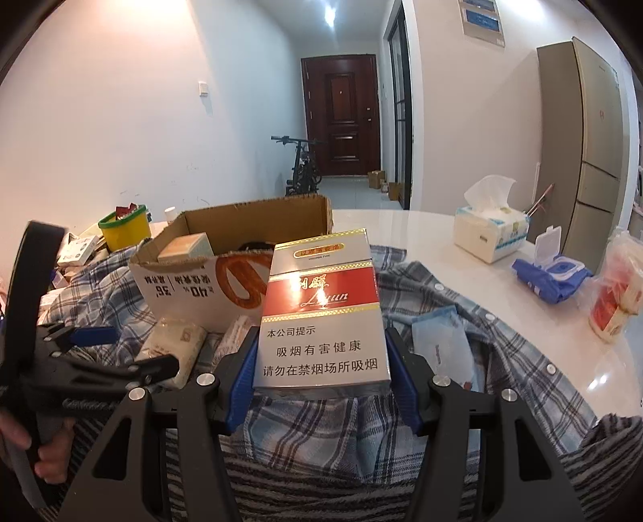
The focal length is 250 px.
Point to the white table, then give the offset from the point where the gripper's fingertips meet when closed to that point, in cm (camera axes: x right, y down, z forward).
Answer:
(422,240), offset (17.5, -8.4, 27.0)

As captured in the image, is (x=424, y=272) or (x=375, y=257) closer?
(x=424, y=272)

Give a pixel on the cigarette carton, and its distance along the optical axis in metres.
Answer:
(322, 317), 0.105 metres

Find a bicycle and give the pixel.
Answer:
(302,168)

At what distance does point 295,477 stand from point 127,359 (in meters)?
0.20

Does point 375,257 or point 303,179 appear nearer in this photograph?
point 375,257

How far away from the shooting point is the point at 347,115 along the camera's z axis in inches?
135.23

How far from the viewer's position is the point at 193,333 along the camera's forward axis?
0.729 ft

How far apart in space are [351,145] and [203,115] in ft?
10.11

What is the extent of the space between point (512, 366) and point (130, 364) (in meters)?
0.28

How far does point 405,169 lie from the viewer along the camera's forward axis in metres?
2.34

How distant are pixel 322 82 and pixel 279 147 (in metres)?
1.87

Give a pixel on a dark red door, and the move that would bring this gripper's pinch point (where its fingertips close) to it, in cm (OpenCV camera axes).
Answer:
(340, 114), offset (33.0, -252.7, 330.4)

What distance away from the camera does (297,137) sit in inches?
122.72

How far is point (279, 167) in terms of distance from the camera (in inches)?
97.86

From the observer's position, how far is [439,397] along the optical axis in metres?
0.07

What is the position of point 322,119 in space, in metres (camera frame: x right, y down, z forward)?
(0.033, -2.425, 3.522)

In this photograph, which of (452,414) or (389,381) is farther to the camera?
(389,381)

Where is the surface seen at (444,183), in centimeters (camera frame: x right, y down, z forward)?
(80.0, -54.7, 138.3)

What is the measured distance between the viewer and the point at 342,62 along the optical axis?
2912 mm

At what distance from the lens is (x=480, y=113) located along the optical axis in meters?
1.07

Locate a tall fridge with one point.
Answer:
[585,136]
